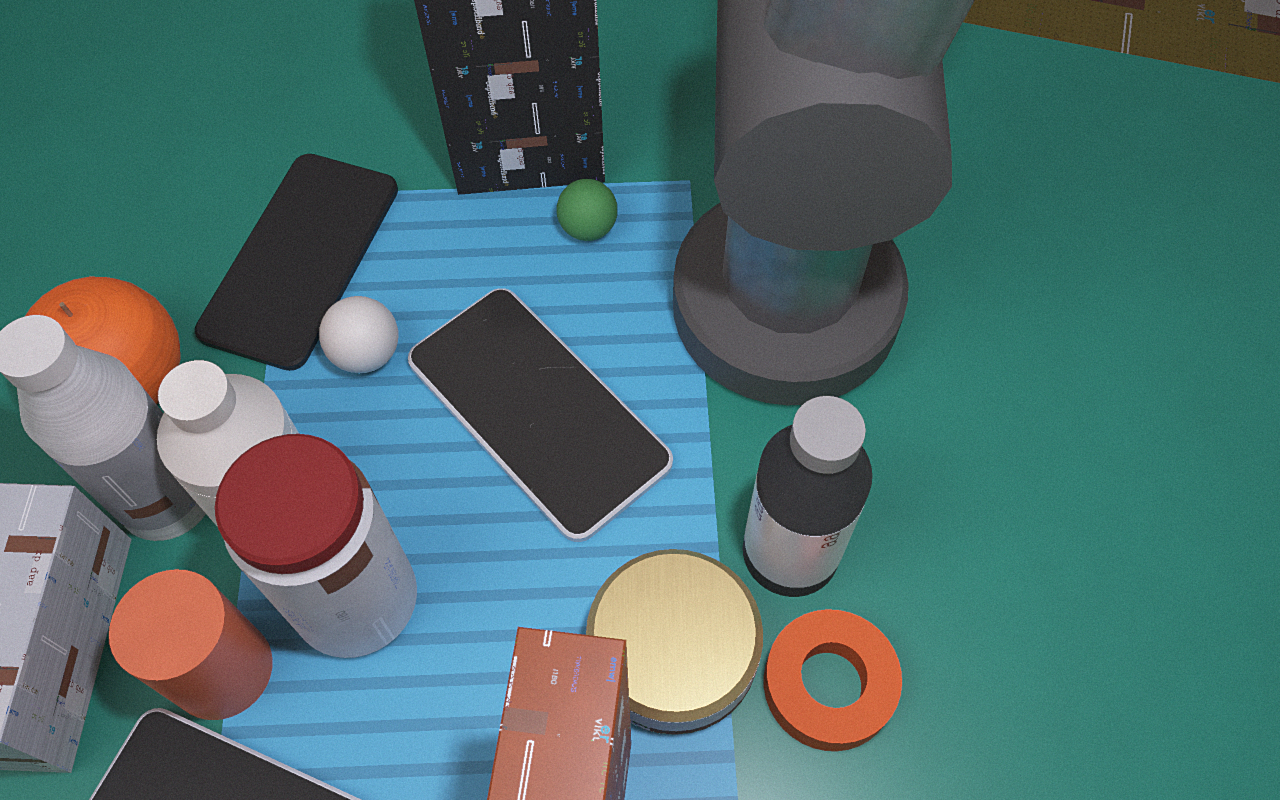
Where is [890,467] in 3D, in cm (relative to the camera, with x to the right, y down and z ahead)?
(13.6, 3.7, 64.0)

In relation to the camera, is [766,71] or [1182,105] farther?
[1182,105]

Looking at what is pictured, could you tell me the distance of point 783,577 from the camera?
0.583 metres

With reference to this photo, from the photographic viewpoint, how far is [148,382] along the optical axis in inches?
24.29

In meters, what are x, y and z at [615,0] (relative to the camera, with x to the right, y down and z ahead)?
(-0.017, -0.273, 0.803)

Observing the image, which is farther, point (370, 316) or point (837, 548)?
point (370, 316)

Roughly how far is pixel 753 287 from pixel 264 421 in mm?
252

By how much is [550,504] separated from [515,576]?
0.042 m

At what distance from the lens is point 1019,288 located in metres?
0.693

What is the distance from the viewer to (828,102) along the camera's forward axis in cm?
45.5

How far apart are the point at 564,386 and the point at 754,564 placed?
0.147 meters

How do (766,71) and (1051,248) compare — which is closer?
(766,71)

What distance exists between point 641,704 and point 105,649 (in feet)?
0.904

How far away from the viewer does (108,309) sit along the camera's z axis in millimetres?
605

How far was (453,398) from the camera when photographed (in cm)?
65.0

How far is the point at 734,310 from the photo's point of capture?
0.645 meters

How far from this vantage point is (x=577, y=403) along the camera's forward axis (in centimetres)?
64.8
